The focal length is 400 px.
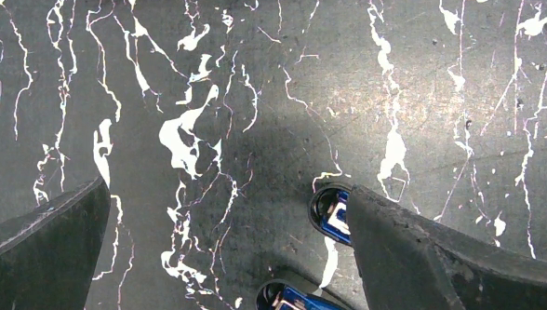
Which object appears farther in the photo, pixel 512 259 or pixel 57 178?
pixel 57 178

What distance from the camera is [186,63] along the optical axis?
242 millimetres

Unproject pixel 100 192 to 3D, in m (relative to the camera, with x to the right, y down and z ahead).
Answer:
(-0.062, 0.013, 0.138)

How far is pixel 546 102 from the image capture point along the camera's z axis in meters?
0.228

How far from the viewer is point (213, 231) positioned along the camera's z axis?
0.247m

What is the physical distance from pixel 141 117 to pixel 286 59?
97 millimetres

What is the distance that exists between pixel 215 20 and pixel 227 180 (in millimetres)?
97

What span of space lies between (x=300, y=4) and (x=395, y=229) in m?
0.167

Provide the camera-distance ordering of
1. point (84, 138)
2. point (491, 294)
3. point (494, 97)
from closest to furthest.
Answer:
point (491, 294) → point (494, 97) → point (84, 138)

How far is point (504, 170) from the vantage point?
23.2 centimetres

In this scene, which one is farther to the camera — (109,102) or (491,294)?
(109,102)

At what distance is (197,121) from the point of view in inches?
9.61

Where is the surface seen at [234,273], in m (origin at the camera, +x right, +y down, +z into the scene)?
(-0.024, 0.072, 0.248)

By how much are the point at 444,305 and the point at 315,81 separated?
0.168m

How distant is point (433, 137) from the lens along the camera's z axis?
0.767 ft

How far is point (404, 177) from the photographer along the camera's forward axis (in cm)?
23.6

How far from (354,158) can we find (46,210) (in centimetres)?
17.2

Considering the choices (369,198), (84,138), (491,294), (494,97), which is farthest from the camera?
(84,138)

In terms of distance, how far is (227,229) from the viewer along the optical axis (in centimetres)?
24.7

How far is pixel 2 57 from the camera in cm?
25.2

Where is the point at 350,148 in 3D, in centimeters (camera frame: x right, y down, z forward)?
(4.4, -0.4, 23.8)

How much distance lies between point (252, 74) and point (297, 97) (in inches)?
1.17

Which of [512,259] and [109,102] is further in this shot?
[109,102]
